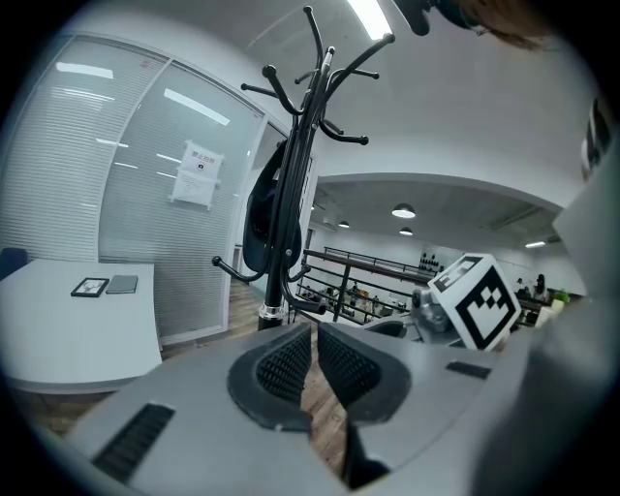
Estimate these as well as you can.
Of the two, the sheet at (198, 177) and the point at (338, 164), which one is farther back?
point at (338, 164)

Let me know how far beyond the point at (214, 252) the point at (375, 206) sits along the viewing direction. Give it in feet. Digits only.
7.2

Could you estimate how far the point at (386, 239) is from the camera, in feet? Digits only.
12.3

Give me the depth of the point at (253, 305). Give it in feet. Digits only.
7.0

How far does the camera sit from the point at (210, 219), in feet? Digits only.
3.6

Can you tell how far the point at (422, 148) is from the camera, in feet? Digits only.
4.2

